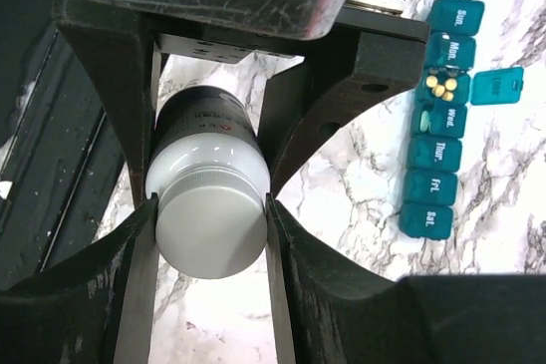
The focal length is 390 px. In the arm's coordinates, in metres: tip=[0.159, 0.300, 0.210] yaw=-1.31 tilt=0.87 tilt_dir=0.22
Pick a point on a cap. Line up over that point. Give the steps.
Cap: at (210, 221)
Spot straight below the gripper: (213, 210)
Offset right in the image: about -0.001 m
Offset up in the image: about -0.001 m
Image right, in the arm's axes = (cos(yaw), sin(yaw)) = (cos(-1.31), sin(-1.31)) = (0.258, -0.966)
Image up, in the arm's axes = (-sin(yaw), cos(yaw)) = (0.966, 0.258)
Move = offset right * image right + offset up * image up = -0.001 * (0.258, -0.966) + (-0.001) * (0.966, 0.258) = (-0.001, 0.001) m
Target = tip + move = (0.159, 0.300) + (-0.001, 0.001) = (0.158, 0.301) m
Distance to move = sqrt((-0.001)^2 + 0.001^2) = 0.001 m
Lined up to begin with (within 0.02 m)? 0.001 < 0.02, so yes
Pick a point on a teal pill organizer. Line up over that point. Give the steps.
Teal pill organizer: at (420, 220)
Spot straight below the gripper: (213, 210)
Offset right in the image: about 0.174 m
Offset up in the image: about -0.034 m
Image right, in the arm's axes = (cos(yaw), sin(yaw)) = (cos(-1.31), sin(-1.31)) = (0.258, -0.966)
Image up, in the arm's axes = (-sin(yaw), cos(yaw)) = (0.966, 0.258)
Move = offset right * image right + offset up * image up = 0.174 * (0.258, -0.966) + (-0.034) * (0.966, 0.258) = (0.012, -0.177) m
Target = tip + move = (0.159, 0.300) + (0.012, -0.177) = (0.171, 0.123) m
Distance to move = sqrt(0.012^2 + (-0.177)^2) = 0.177 m
Lined up to begin with (within 0.02 m)? 0.177 >= 0.02, so no
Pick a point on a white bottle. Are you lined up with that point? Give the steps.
White bottle: at (208, 174)
Spot straight below the gripper: (213, 210)
Offset right in the image: about -0.001 m
Offset up in the image: about 0.015 m
Image right, in the arm's axes = (cos(yaw), sin(yaw)) = (cos(-1.31), sin(-1.31)) = (0.258, -0.966)
Image up, in the arm's axes = (-sin(yaw), cos(yaw)) = (0.966, 0.258)
Move = offset right * image right + offset up * image up = -0.001 * (0.258, -0.966) + 0.015 * (0.966, 0.258) = (0.014, 0.005) m
Target = tip + move = (0.159, 0.300) + (0.014, 0.005) = (0.173, 0.305) m
Distance to move = sqrt(0.014^2 + 0.005^2) = 0.015 m
Lined up (within 0.02 m)? 0.015 < 0.02, so yes
